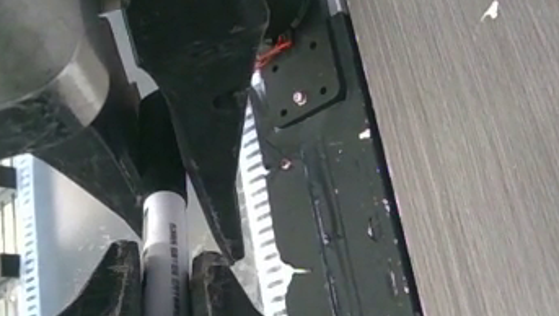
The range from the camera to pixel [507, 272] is 43.6 cm.
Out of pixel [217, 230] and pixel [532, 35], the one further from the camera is pixel [532, 35].
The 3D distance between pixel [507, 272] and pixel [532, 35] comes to 14.5 cm.
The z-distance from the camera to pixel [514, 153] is 44.7 cm.
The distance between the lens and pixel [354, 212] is 51.6 cm.
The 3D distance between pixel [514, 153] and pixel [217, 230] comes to 30.1 cm.
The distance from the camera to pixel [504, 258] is 43.9 cm.
